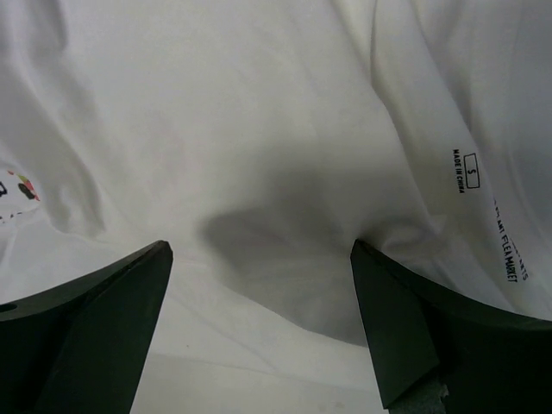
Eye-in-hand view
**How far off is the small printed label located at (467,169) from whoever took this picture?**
11.3 cm

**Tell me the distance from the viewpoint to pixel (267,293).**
17.9 cm

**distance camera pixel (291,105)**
12.7 cm

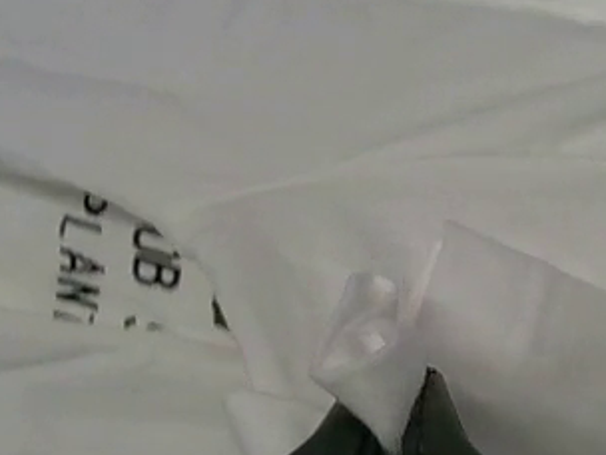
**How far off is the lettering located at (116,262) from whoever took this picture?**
33.2 cm

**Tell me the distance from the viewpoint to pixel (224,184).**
30.8 cm

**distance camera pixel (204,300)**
31.3 cm

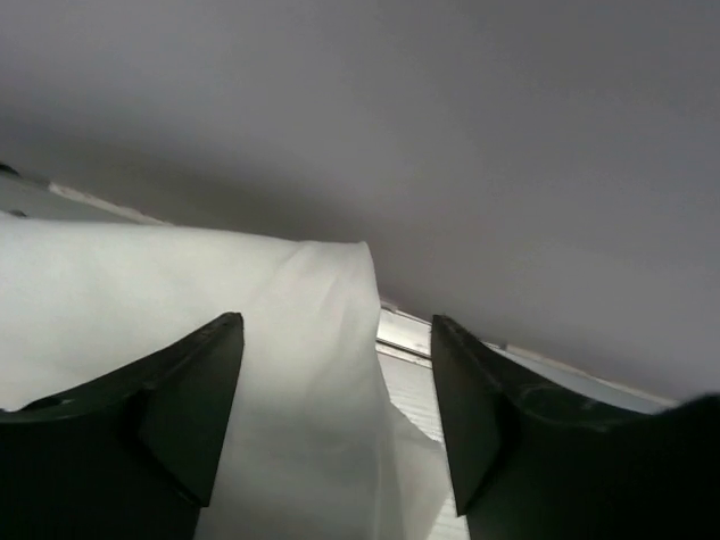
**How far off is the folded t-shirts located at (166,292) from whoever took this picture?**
17.6 cm

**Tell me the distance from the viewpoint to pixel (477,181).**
15.8 cm

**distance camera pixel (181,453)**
9.6 cm

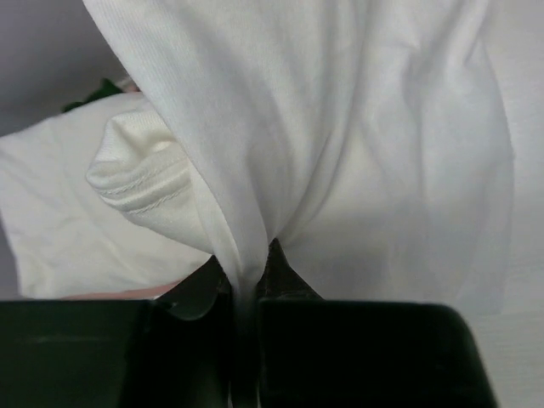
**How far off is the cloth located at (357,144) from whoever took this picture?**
22.0 cm

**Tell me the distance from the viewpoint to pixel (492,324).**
26.0 cm

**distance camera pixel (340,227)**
21.7 cm

